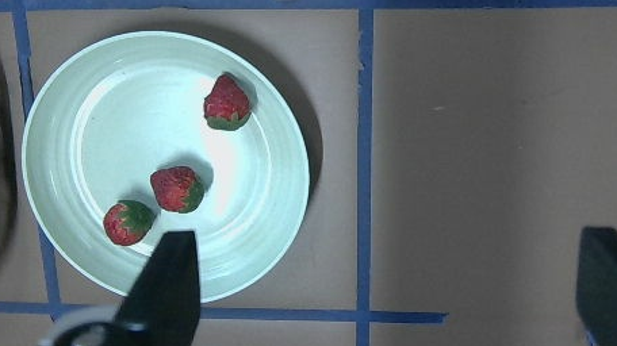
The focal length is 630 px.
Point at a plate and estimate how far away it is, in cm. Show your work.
Location: (115, 118)
Edge pixels: (21, 153), (307, 176)
Apparent span = √((307 - 21)² + (176 - 153)²) = 287 px
Physical span ≈ 19.3 cm
Depth = focal length × physical span / apparent span = 630 × 19.3 / 287 = 42.4 cm
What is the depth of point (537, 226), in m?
0.448
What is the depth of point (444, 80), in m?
0.425
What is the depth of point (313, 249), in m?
0.462
